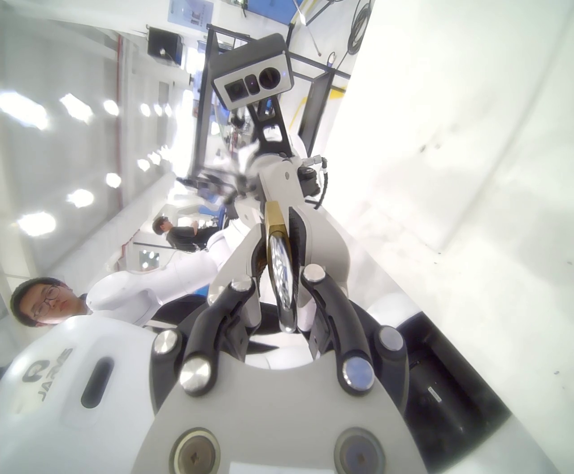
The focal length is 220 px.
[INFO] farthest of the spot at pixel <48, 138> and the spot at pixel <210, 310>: The spot at pixel <48, 138>
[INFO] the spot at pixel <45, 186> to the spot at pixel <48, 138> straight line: 0.76 meters
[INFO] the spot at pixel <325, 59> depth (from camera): 2.22 meters
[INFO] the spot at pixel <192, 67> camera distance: 4.08 meters
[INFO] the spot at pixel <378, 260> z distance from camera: 0.37 meters
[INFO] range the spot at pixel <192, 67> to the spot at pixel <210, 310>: 5.41 meters
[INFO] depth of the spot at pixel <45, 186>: 3.21 meters
